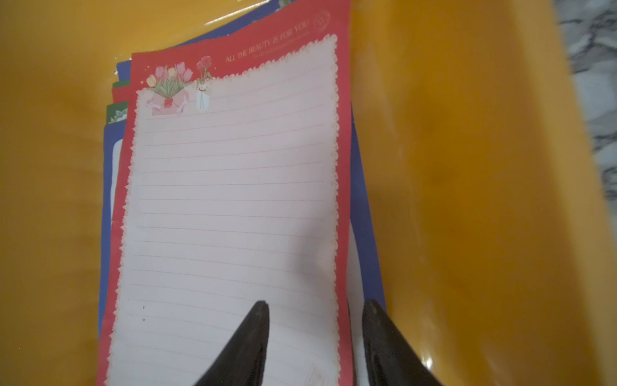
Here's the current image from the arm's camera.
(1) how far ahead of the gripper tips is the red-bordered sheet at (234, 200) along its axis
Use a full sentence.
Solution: The approach-axis offset between the TCP and the red-bordered sheet at (234, 200) is 4.9 centimeters.
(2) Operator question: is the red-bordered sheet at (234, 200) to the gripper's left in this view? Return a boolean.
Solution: True
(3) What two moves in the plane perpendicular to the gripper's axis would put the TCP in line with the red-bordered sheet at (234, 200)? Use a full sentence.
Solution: It's 4.6 centimeters left and 2.7 centimeters up in the gripper's frame.
